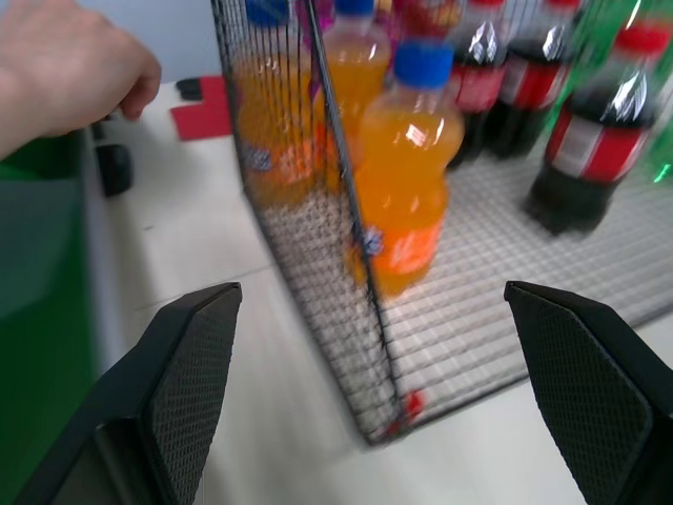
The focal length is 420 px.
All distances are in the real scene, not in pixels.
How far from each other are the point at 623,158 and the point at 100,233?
0.34 m

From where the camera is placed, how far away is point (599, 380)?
0.07 m

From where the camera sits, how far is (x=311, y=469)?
21.1cm

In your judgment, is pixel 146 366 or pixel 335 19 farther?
pixel 335 19

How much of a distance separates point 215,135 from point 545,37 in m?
0.33

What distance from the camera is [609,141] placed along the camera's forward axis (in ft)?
0.89

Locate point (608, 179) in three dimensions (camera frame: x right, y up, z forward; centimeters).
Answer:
(19.1, 5.4, 28.7)

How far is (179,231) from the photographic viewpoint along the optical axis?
0.33m

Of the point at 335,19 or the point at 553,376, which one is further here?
the point at 335,19

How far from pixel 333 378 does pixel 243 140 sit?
189 millimetres

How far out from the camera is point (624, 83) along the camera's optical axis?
0.26 m

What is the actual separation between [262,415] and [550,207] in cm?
25.7

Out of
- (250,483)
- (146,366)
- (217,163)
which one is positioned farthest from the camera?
(217,163)

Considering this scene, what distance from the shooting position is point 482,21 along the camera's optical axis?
31.7 cm

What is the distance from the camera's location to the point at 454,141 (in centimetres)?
22.0

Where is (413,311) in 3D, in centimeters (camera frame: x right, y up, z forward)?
(5.2, -3.9, 28.2)

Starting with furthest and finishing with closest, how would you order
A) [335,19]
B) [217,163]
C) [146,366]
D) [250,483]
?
[217,163] → [335,19] → [250,483] → [146,366]

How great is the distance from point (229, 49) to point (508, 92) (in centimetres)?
24.0

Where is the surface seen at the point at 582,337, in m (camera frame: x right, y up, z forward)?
(0.043, -0.014, 0.072)

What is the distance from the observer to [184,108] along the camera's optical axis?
481 mm

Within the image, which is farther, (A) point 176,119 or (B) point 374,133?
(A) point 176,119

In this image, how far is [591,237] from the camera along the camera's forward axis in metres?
0.34

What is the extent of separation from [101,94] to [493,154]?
0.34 meters
